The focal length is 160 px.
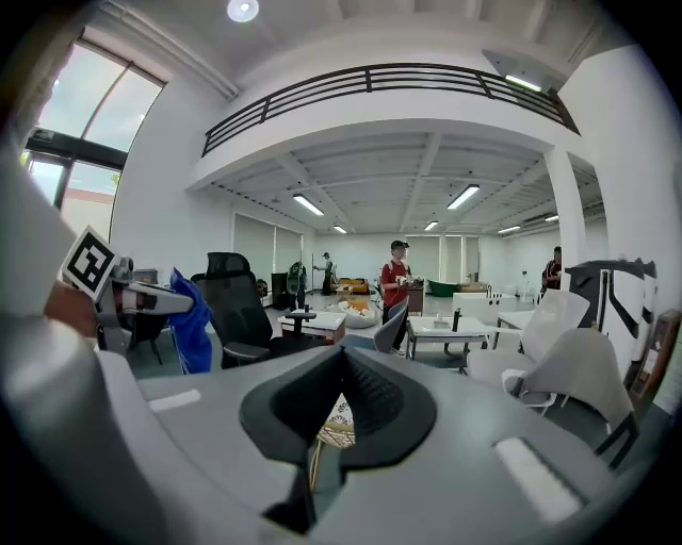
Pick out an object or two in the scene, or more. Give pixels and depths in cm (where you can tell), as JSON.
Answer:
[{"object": "cloth", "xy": [192, 325]}, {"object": "black chair", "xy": [237, 309], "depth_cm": 91.9}]

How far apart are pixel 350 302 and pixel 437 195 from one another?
3.237m

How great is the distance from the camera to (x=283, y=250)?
17.001 ft

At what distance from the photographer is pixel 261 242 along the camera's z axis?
14.010 ft

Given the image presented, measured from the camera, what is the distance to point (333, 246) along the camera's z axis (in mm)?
5743

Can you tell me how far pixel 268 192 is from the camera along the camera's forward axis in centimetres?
315.4

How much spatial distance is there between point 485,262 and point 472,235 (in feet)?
3.197

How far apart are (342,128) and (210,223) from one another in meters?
3.075

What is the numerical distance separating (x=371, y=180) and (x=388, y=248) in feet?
10.226

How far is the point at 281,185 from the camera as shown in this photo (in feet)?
9.575

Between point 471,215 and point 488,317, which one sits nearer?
point 488,317

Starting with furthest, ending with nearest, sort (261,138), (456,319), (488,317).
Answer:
(488,317) → (261,138) → (456,319)

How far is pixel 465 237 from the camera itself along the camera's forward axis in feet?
14.868

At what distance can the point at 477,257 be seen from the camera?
442.1 centimetres

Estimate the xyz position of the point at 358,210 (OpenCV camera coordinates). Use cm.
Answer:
(47.1, -172.0, 446.8)

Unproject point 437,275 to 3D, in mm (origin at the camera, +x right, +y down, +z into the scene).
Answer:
(3209, 182, 4976)

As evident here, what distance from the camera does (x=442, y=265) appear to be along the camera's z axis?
486.9 centimetres

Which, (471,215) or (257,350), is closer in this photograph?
(257,350)
